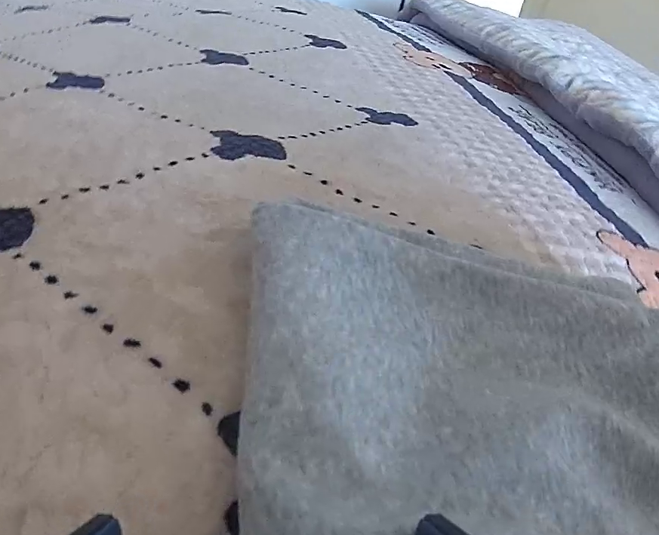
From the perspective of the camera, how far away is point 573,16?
215.2cm

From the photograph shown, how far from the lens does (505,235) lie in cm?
39.7

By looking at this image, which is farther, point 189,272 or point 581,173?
point 581,173

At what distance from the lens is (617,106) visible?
63.5cm

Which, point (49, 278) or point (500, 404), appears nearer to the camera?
point (500, 404)

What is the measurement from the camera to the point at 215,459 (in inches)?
7.26

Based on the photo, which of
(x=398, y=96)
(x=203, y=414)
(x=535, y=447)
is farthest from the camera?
(x=398, y=96)

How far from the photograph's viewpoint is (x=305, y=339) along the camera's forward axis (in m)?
0.205

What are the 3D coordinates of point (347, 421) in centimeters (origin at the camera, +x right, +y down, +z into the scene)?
(0.6, 5.1, 18.2)

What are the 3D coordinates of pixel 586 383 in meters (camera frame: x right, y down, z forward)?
(0.111, 0.044, 0.219)

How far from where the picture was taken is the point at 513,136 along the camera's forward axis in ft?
2.091

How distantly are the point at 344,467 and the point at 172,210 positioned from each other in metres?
0.204

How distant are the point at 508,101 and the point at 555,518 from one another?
0.742 m

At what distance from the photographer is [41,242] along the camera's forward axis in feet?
0.870

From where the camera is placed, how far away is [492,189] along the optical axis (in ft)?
1.541

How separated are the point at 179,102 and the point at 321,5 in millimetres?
812

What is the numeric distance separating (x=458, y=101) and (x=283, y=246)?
0.537 metres

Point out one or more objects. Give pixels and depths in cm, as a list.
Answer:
- folded grey sweatpants [463,402]: 19.1 cm
